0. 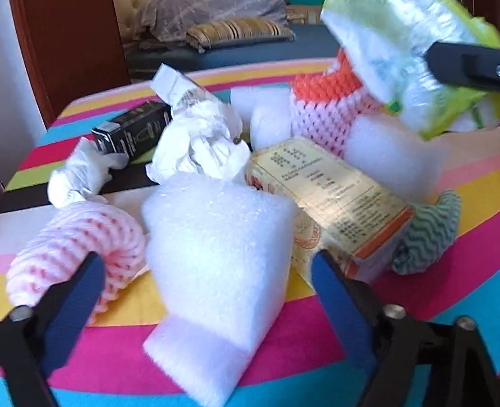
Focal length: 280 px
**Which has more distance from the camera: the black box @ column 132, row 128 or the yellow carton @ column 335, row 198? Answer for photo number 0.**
My answer is the black box.

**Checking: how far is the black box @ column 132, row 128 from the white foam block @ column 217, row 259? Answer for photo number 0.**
My estimate is 8.3 inches.

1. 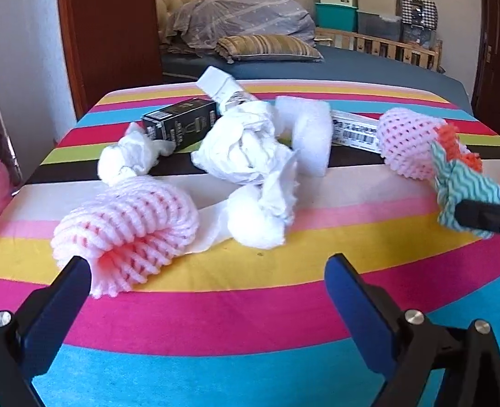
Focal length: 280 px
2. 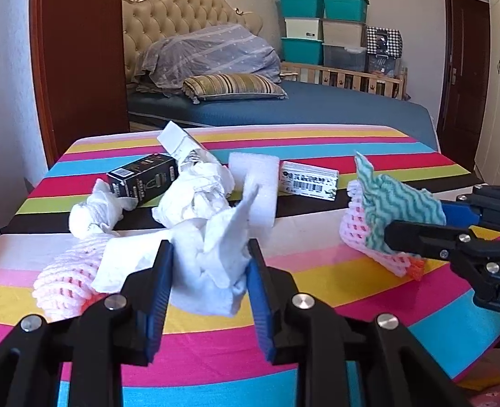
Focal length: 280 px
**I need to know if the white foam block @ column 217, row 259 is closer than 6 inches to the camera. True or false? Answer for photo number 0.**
true

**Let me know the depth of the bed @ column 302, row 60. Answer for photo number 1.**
56.6 inches, roughly.

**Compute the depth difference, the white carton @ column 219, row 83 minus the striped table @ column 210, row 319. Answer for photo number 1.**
It's 6.1 inches deeper.

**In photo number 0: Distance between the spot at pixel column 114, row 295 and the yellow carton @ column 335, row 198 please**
Estimated: 5.3 inches.

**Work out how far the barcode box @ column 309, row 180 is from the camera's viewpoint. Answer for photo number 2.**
It's 13.7 inches away.

